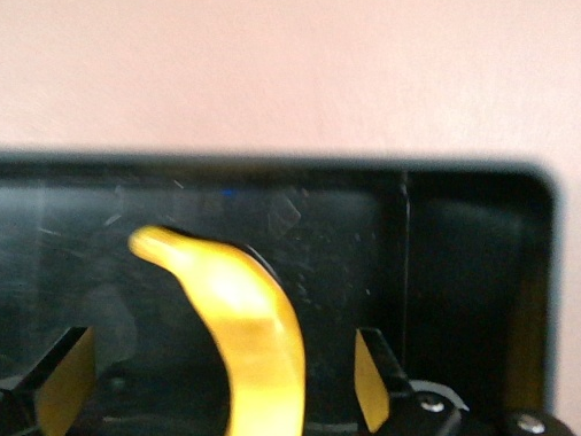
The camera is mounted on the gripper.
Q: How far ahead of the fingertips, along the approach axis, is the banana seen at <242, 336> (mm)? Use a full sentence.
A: Looking down the gripper's axis, the fingertips are behind the banana seen at <242, 336> by 30 mm.
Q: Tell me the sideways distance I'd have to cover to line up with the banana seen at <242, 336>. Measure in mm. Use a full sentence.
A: To be in line with the banana seen at <242, 336>, the fingertips should slide 6 mm right.
